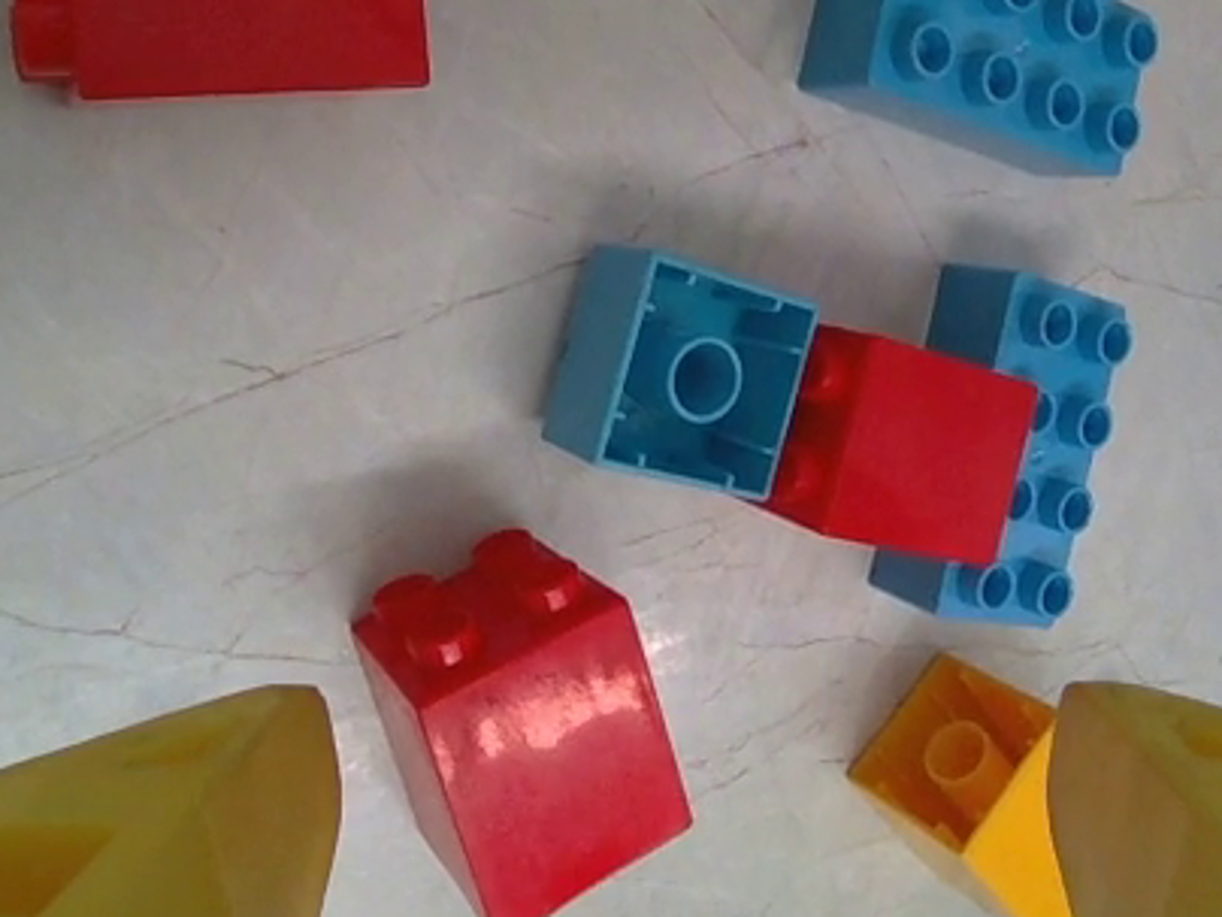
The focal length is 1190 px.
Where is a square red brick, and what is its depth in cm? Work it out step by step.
Position in the image: (521, 733)
Edges: (469, 561), (587, 888)
Size in the image = √((587 − 469)² + (888 − 561)²) = 348 px
Actual size ≈ 4.9 cm
Distance from the camera = focal length × actual size ÷ size in the image = 1190 × 4.9 ÷ 348 = 16.8 cm
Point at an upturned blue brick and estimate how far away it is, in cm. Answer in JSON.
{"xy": [682, 367], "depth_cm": 18.3}
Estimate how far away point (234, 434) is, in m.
0.16
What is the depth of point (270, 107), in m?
0.16
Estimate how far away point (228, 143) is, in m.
0.16
